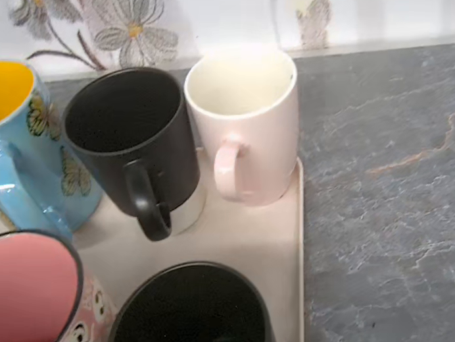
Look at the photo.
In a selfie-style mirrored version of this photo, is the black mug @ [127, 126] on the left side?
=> no
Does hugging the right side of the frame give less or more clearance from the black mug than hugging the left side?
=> more
